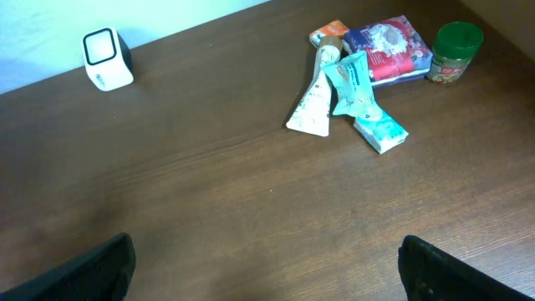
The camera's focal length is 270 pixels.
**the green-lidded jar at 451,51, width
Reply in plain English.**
The real width of the green-lidded jar at 451,51 is roughly 6.6 cm.

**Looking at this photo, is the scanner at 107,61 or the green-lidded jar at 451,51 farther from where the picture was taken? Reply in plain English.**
Checking the scanner at 107,61 against the green-lidded jar at 451,51, the farther from the camera turns out to be the scanner.

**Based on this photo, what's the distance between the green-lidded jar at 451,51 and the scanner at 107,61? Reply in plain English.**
A straight line from the green-lidded jar at 451,51 to the scanner at 107,61 would be 69.7 cm long.

